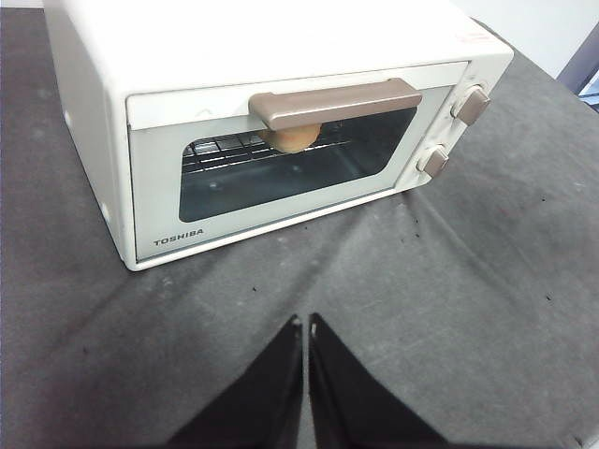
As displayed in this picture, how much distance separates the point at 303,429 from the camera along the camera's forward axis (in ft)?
1.107

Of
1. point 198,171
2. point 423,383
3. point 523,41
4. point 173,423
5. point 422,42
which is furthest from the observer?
point 523,41

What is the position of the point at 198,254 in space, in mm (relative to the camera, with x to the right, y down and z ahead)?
(-105, 29, 413)

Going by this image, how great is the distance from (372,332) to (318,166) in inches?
8.18

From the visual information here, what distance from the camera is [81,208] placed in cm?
41.3

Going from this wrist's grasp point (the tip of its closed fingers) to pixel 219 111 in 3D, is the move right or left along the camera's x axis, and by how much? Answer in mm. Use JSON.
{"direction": "left", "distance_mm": 55}

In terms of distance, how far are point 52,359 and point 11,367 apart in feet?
0.088

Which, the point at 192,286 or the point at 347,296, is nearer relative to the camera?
the point at 192,286

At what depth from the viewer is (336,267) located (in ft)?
1.468

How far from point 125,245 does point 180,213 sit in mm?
47

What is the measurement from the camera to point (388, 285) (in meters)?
0.449

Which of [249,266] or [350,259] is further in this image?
[350,259]

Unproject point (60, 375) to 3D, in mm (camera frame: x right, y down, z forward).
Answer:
(-182, 111, 315)

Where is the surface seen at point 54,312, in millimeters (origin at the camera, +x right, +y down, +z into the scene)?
(-202, 71, 343)

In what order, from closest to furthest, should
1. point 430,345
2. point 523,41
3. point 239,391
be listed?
point 239,391
point 430,345
point 523,41

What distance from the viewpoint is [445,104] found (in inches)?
16.13

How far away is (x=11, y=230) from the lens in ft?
1.243

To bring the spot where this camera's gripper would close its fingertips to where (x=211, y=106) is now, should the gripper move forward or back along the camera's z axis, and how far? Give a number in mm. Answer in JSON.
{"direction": "forward", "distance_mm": 128}

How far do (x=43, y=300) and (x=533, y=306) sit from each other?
49.1cm

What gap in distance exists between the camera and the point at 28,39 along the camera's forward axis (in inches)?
21.95

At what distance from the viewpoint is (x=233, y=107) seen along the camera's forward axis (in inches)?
10.65

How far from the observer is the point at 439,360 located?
0.407 m

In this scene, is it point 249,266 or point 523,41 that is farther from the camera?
point 523,41

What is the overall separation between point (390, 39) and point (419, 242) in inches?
9.55

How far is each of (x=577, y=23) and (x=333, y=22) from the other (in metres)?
1.521

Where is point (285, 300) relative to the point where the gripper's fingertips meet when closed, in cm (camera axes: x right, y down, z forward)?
(-2.0, 4.6, 27.3)

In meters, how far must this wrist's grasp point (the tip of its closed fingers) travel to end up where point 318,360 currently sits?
0.042
